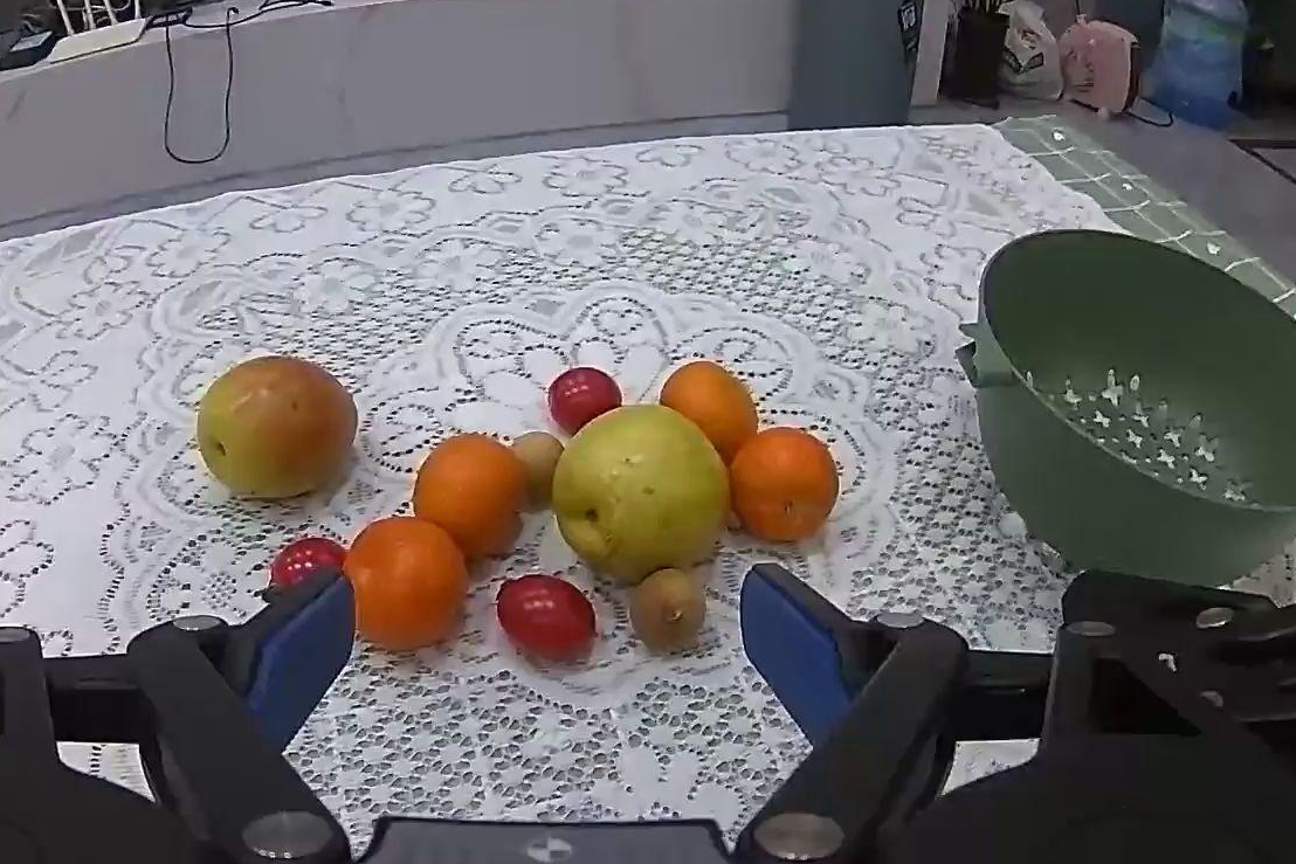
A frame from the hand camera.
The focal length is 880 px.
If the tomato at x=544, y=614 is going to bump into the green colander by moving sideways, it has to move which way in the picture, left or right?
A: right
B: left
A: right

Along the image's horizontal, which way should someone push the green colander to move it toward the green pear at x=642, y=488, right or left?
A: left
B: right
A: left

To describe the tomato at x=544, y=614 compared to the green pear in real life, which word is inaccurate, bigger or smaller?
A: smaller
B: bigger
B: bigger

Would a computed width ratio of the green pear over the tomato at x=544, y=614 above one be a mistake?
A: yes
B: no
B: no

